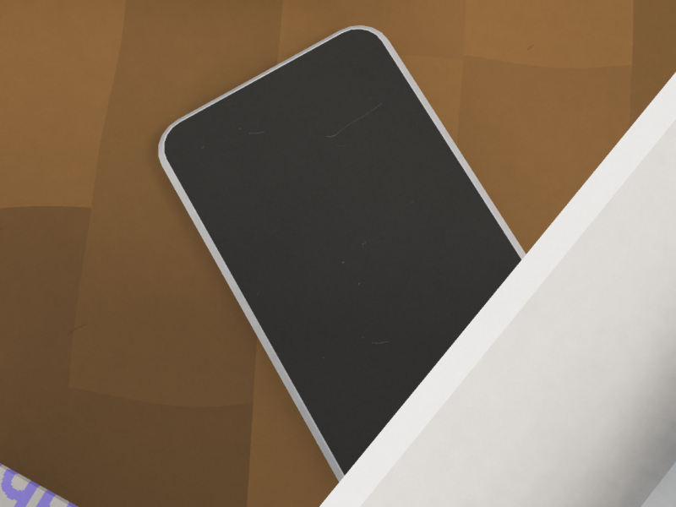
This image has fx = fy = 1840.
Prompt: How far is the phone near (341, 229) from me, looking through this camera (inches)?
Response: 18.9

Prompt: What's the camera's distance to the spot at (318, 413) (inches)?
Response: 18.2

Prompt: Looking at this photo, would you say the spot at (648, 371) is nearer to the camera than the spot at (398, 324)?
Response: Yes

